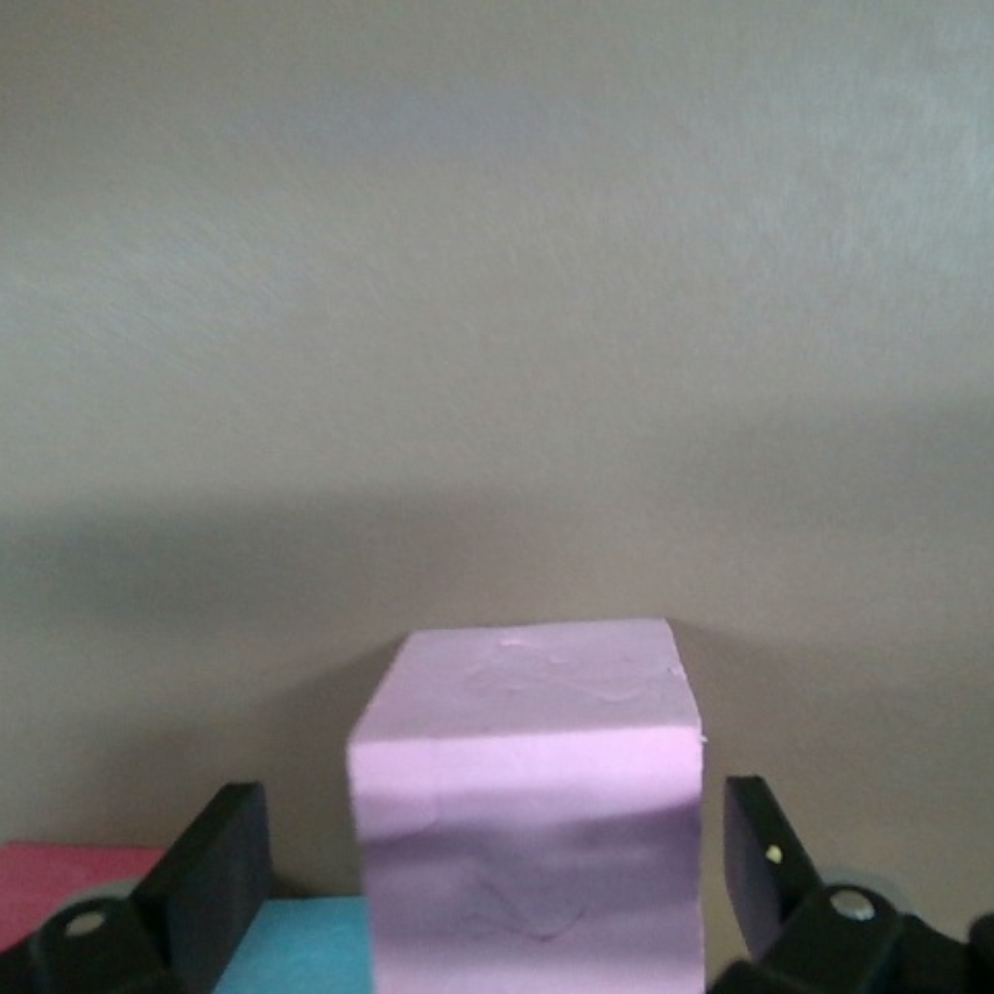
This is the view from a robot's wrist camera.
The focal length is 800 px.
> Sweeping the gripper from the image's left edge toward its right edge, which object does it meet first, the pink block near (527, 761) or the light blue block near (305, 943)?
the light blue block
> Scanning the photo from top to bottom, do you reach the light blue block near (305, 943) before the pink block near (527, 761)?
no
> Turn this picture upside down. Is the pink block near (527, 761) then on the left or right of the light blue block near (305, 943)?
left
